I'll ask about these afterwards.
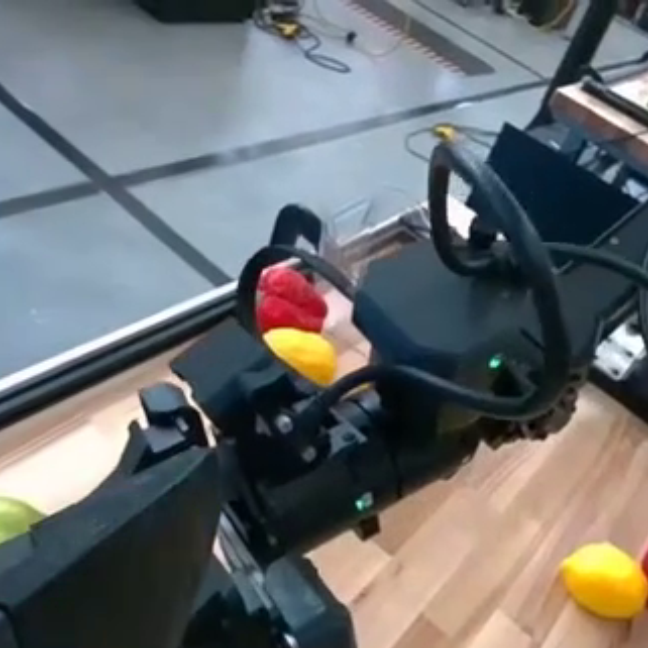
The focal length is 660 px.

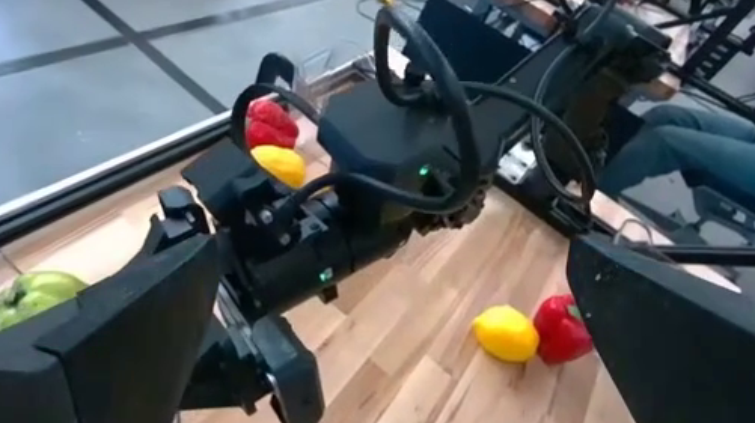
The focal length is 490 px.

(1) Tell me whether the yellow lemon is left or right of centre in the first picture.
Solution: right
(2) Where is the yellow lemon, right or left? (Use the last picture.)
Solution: right
